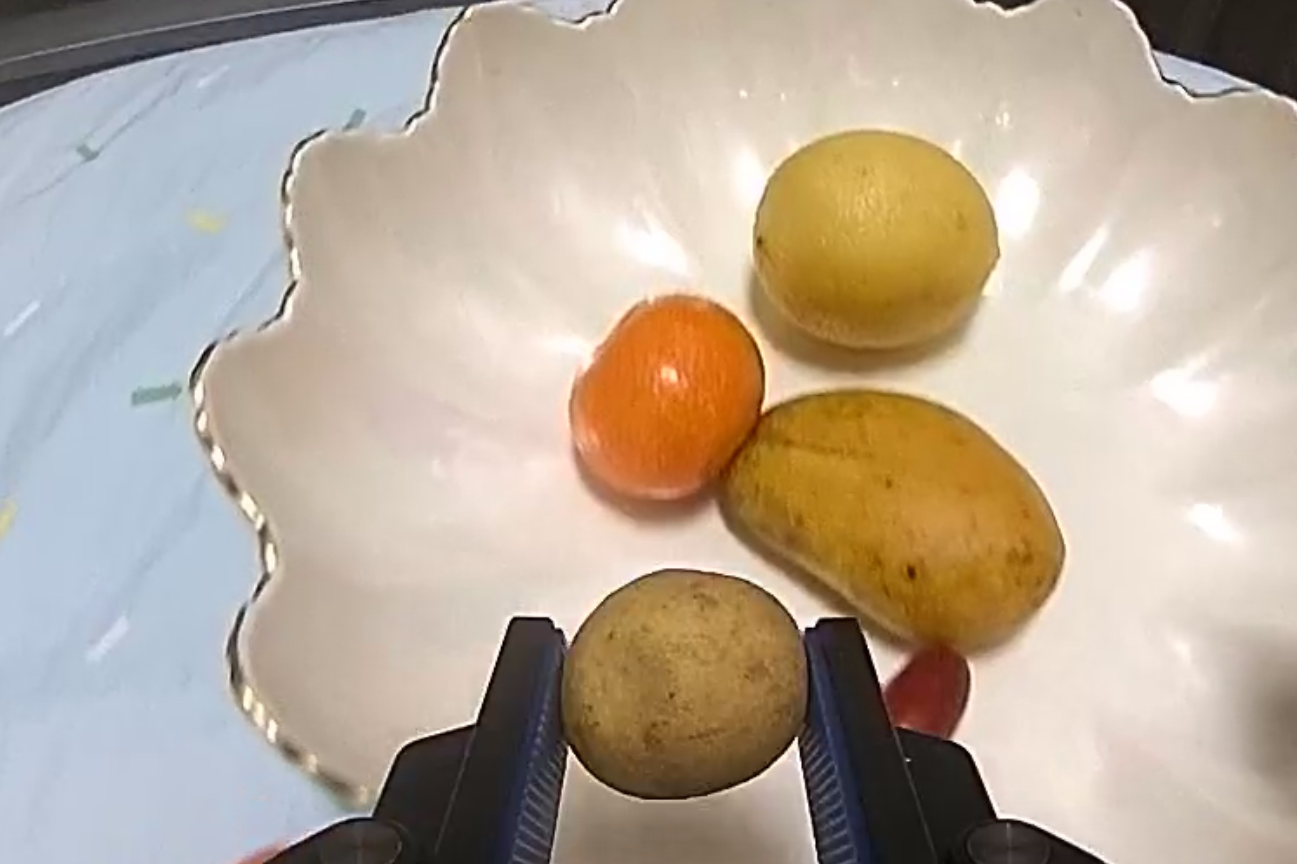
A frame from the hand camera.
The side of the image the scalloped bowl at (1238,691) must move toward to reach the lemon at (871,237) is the left.
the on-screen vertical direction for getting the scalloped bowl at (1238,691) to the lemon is up
